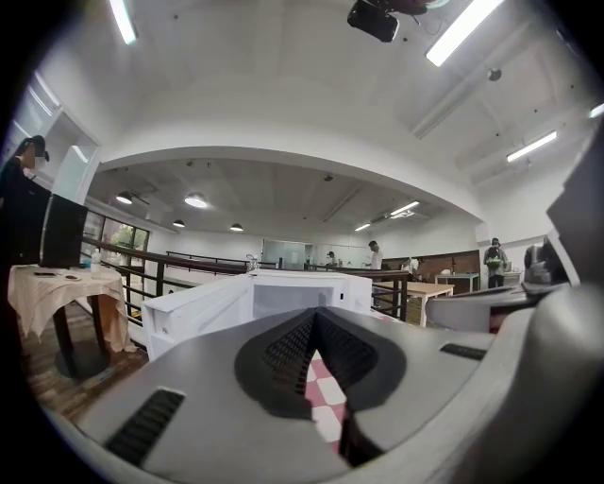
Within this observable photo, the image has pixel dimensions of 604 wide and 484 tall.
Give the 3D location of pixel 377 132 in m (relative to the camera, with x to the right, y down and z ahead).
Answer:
(0.900, -1.413, 1.517)

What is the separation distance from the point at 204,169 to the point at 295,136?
202.5 centimetres

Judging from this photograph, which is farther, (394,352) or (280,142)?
(280,142)

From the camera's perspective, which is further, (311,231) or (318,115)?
(311,231)

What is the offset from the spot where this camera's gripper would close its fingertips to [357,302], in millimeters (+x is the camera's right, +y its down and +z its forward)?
(163, 166, 356)

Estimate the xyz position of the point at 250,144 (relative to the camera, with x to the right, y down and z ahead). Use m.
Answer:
(-0.576, -0.951, 1.207)

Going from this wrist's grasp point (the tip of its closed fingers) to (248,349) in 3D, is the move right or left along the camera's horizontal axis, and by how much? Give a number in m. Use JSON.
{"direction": "left", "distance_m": 0.036}

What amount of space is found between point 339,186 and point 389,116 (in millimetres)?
1573

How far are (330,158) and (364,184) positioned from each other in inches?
63.34

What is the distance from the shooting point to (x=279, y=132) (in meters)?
1.281

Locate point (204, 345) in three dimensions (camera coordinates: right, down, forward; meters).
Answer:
(-0.052, 0.053, 0.052)

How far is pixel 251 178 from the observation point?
2.566 meters

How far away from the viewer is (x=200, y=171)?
2201 millimetres

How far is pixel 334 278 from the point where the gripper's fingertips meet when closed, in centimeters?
40.1

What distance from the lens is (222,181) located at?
253.5 centimetres

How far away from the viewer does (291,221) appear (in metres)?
3.943

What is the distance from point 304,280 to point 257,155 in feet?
4.611

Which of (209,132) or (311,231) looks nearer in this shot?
(209,132)

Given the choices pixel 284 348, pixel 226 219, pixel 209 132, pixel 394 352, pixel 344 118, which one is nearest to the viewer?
pixel 394 352

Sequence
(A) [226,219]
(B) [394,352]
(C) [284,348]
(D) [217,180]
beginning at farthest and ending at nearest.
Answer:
(A) [226,219], (D) [217,180], (C) [284,348], (B) [394,352]

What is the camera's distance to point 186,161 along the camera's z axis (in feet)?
6.205

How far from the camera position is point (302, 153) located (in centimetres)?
131.8

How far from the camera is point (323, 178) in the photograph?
2618mm

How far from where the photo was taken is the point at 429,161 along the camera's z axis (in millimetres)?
1693

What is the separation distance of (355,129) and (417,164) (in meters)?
1.060

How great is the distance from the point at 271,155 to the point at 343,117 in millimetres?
1048

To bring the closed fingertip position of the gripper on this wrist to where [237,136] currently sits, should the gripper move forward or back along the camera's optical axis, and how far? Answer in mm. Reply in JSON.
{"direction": "forward", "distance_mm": 1071}
